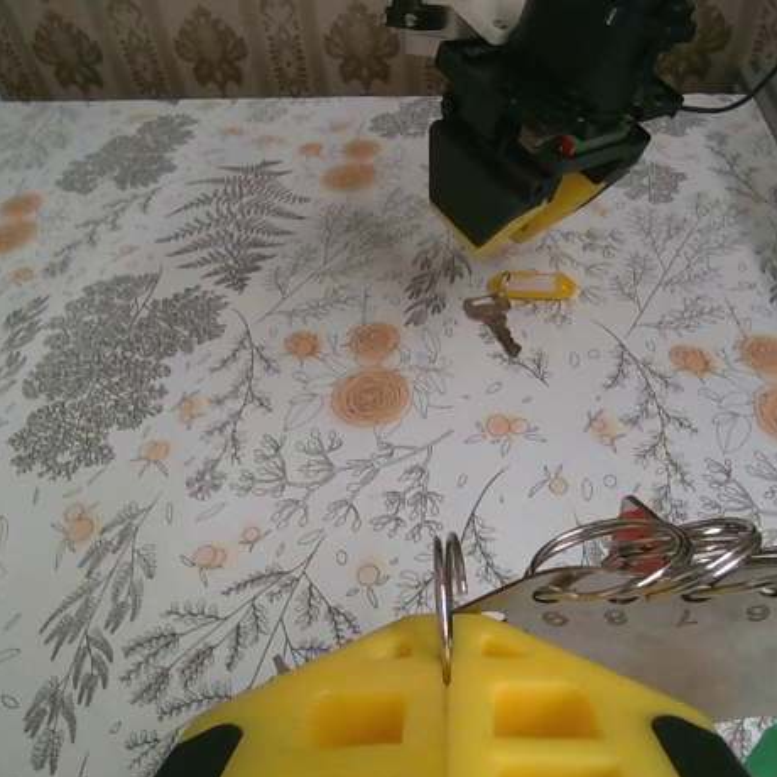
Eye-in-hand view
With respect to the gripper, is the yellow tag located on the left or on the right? right
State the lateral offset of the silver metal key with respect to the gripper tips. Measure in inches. right 1.1 in
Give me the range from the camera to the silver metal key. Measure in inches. 14.4 in
